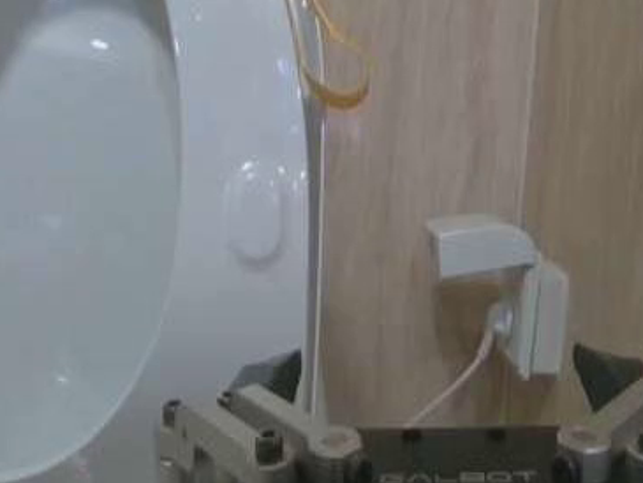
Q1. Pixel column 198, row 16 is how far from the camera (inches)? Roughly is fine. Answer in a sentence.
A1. Pixel column 198, row 16 appears at a camera distance of 15 in.

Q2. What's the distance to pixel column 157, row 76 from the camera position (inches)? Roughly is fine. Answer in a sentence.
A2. The distance between the lens and pixel column 157, row 76 is 17 in.

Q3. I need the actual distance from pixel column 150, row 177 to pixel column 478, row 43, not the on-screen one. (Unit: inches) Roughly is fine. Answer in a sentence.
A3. The straight-line distance between pixel column 150, row 177 and pixel column 478, row 43 is 18 in.

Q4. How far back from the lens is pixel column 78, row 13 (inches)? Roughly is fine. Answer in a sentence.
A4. Pixel column 78, row 13 is at a depth of 17 in.

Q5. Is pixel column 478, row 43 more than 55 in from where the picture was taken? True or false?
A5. False.

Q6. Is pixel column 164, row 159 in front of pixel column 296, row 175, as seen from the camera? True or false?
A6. False.

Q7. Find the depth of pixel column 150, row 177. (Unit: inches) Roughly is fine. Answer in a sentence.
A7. The image puts pixel column 150, row 177 at a depth of 17 in.

